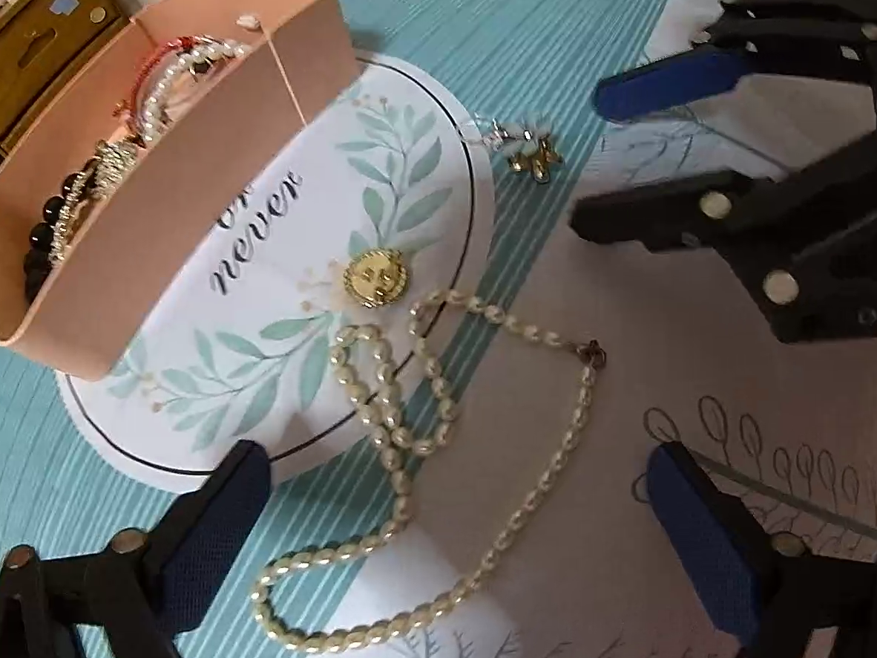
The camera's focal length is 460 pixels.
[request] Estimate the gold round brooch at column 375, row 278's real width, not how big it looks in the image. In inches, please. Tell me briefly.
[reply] I'd put it at 0.8 inches.
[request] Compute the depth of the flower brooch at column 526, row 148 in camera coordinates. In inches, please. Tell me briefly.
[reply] The flower brooch at column 526, row 148 sits about 6.2 inches away.
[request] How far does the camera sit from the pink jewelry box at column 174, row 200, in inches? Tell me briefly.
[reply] 5.2 inches from the camera.
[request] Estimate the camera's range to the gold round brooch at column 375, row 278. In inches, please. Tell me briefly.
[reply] Maybe 5.4 inches.
